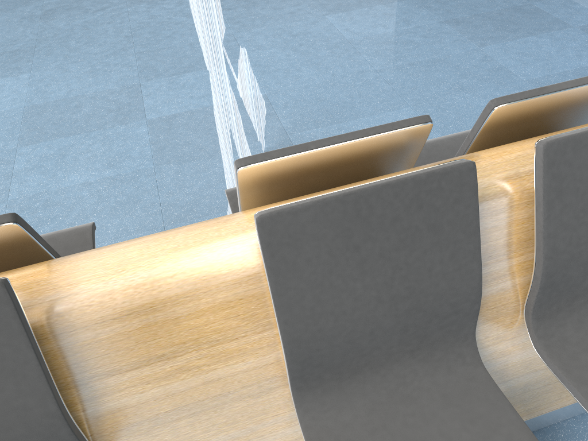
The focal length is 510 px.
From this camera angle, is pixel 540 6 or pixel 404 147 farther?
pixel 540 6

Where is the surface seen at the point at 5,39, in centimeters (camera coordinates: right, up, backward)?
(-232, 145, -410)

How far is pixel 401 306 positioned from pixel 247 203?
456 mm

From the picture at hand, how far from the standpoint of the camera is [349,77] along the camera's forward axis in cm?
323

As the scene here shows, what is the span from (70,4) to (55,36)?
0.70 meters

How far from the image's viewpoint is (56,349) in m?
1.07

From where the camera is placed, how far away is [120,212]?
2.43 metres

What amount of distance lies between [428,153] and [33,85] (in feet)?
9.34

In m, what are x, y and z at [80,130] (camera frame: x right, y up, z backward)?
(-1.26, 0.53, -3.00)

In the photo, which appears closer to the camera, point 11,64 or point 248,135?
point 248,135

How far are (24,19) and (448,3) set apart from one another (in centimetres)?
356

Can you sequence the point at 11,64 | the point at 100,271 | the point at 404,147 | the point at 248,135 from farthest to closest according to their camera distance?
the point at 11,64 > the point at 248,135 > the point at 404,147 > the point at 100,271

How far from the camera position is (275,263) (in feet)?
3.44

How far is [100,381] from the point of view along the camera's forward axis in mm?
1120

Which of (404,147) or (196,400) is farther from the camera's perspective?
(404,147)

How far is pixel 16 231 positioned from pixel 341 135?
2.45ft

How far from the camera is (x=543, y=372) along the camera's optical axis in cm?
147

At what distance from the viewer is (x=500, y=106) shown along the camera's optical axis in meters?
1.25

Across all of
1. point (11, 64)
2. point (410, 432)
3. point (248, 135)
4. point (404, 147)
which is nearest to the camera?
point (410, 432)

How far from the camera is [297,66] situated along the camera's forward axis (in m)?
3.39

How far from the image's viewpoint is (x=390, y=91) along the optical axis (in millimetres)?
3074

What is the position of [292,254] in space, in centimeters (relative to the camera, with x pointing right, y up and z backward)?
(0, -7, -105)

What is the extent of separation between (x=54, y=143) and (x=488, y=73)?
2.62m
